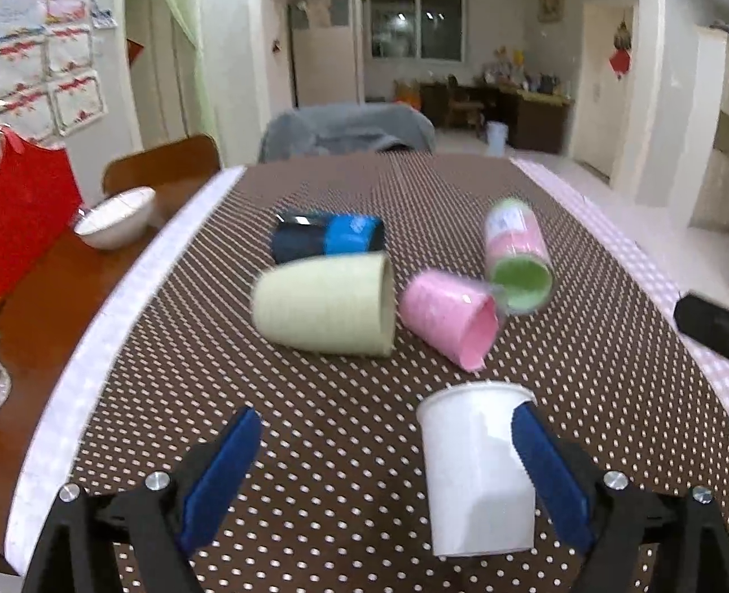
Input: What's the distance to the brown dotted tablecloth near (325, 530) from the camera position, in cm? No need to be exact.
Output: Approx. 17 cm
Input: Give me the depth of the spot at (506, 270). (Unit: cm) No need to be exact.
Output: Approx. 30 cm
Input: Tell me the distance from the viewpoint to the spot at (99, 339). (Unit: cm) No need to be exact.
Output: Approx. 31 cm
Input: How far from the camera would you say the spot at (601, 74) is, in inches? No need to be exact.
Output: Approx. 100 in
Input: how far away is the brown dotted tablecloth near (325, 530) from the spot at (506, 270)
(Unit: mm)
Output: Approx. 254 mm
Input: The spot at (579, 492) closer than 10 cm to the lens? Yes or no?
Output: Yes
